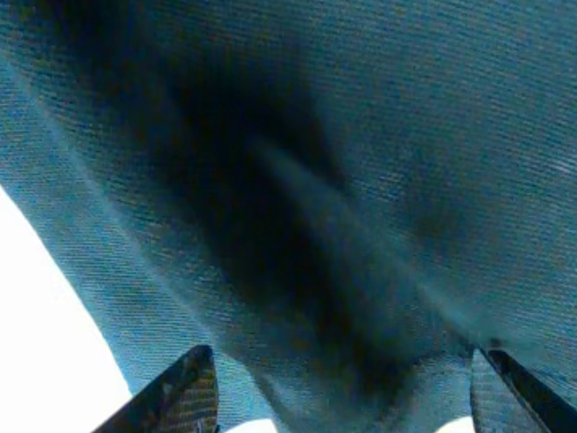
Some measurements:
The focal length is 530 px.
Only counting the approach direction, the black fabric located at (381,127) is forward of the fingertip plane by 2.0 centimetres.
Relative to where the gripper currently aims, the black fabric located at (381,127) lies 0.5 centimetres right and 4.0 centimetres up.
